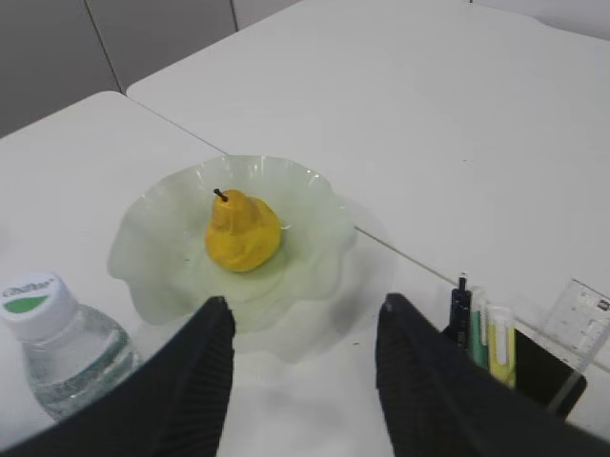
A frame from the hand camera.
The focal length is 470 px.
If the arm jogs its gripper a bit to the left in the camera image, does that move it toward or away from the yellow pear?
Toward.
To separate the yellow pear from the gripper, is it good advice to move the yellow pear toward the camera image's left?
Yes.
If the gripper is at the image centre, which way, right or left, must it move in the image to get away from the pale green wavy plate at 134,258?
Right.
